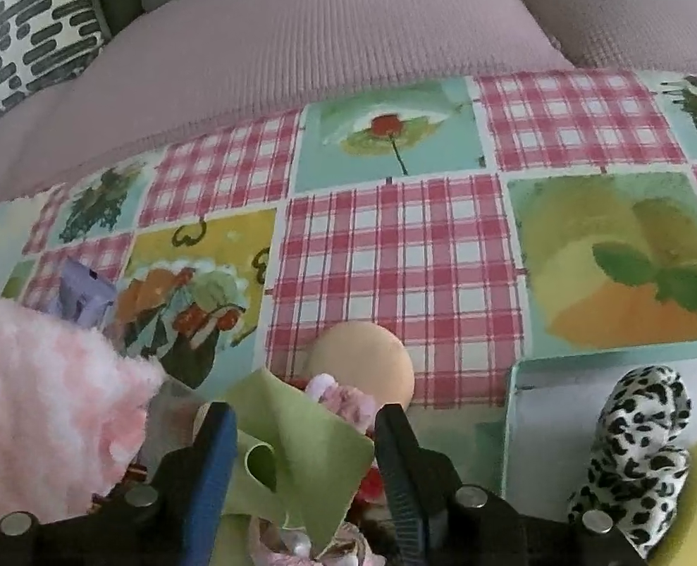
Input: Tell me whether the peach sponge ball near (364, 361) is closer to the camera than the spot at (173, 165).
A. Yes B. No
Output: A
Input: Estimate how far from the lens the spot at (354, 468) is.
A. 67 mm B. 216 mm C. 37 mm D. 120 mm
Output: D
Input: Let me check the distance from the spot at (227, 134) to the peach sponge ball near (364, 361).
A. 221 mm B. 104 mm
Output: A
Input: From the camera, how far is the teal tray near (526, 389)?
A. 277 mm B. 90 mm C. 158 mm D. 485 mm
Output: C
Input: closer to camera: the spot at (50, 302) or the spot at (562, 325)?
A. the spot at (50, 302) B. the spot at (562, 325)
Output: B
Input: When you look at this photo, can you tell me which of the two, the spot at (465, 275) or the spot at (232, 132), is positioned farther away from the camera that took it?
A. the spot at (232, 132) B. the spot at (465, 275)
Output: A
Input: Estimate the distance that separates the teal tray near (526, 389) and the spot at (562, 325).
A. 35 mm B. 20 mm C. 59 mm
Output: A
